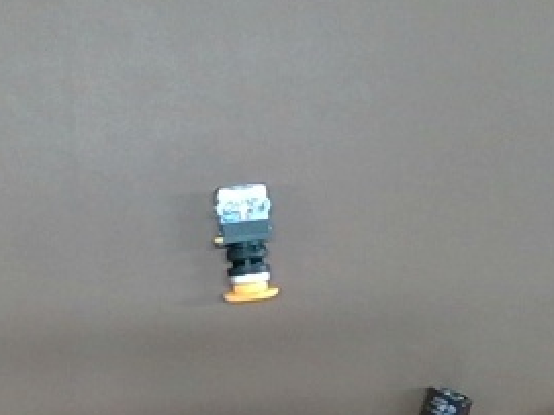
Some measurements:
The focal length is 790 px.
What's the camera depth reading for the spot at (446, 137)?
roughly 593 mm

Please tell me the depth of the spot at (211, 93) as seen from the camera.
roughly 568 mm

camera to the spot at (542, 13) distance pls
roughly 599 mm

